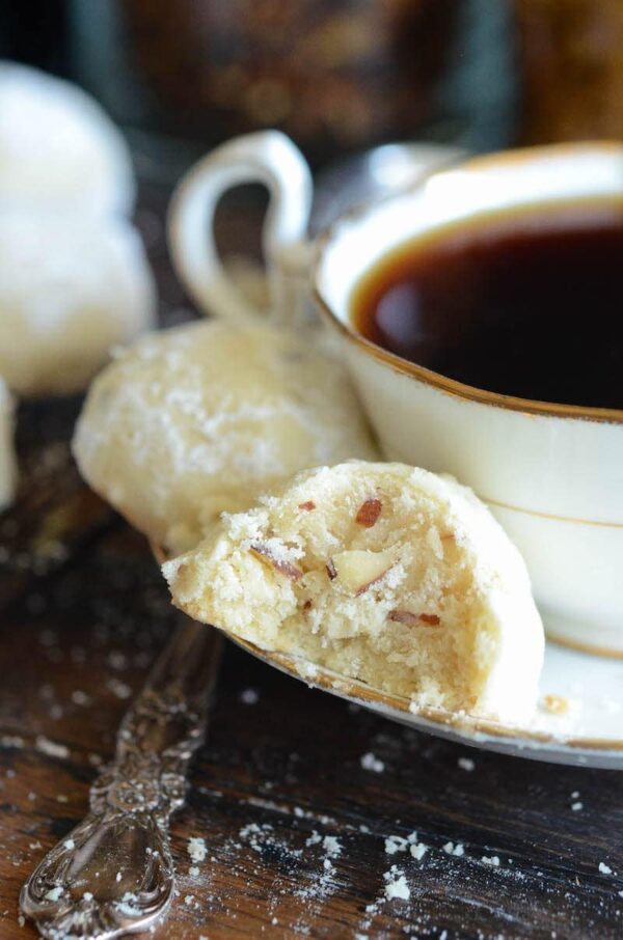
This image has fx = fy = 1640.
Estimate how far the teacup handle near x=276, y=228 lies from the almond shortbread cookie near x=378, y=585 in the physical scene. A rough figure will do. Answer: approximately 0.08m
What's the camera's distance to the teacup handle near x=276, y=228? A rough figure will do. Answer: approximately 0.24m
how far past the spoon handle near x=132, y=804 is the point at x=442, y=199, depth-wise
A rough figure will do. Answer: approximately 0.04m
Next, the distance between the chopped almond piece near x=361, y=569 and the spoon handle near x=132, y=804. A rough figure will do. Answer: approximately 0.04m
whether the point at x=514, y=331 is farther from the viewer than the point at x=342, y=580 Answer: yes
